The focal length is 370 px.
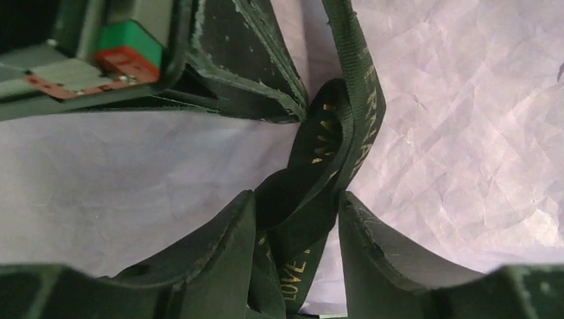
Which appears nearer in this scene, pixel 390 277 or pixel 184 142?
pixel 390 277

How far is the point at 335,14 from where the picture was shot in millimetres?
112

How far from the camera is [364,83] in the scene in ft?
0.39

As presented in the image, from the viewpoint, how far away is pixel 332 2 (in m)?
0.11

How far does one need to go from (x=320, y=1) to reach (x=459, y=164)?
0.08m

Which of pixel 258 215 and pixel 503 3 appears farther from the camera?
pixel 258 215

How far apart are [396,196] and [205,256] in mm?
89

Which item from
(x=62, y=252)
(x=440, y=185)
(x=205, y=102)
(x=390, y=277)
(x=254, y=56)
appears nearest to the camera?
(x=390, y=277)

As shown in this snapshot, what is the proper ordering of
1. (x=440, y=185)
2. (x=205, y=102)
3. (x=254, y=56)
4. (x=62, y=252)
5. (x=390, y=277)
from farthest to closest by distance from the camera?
(x=62, y=252), (x=440, y=185), (x=205, y=102), (x=254, y=56), (x=390, y=277)

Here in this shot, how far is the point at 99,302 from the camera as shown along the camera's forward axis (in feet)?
0.13

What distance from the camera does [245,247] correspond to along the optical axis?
117mm

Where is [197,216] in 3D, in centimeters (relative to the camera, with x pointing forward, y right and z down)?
(17.1, -3.8, 2.6)

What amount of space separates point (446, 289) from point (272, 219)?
0.371 ft

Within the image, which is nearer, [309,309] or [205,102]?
[205,102]

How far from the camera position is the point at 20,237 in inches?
7.31

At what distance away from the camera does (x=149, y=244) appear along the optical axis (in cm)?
18.1

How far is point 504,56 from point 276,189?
9.2 cm

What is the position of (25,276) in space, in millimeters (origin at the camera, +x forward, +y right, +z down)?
(34, -23, 10)

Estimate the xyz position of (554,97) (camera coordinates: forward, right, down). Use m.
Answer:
(0.112, 0.087, -0.020)

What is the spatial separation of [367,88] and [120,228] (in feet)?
0.43

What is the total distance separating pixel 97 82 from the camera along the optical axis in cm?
5.8

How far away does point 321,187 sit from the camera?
141 millimetres

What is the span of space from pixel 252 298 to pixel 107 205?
0.258 feet
